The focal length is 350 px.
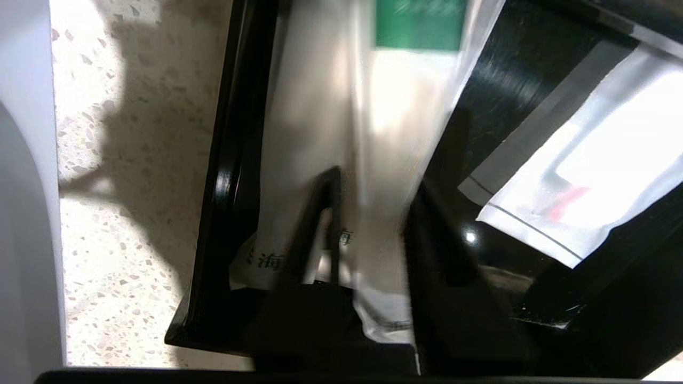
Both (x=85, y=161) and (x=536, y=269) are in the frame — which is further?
(x=536, y=269)

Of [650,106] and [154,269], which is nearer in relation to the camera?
[650,106]

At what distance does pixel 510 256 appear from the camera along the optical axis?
6.69 inches

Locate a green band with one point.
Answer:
(420, 23)

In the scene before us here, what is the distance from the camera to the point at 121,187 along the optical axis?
0.483ft

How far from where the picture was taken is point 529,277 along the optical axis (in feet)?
0.578

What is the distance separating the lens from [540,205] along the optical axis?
155 mm

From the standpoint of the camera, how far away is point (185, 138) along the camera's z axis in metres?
0.139

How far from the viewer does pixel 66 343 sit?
193mm

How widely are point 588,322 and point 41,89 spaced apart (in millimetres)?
269

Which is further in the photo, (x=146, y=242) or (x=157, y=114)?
(x=146, y=242)

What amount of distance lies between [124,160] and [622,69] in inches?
7.72

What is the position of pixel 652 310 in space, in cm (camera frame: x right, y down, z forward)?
(14.4, 5.3, 15.9)

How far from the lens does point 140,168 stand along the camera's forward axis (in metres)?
0.143

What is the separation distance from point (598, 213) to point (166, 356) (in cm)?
24.1

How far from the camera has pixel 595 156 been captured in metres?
0.143

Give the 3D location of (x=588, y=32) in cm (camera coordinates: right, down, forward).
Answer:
(8.8, -5.8, 12.2)

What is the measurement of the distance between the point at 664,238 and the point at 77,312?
0.292m
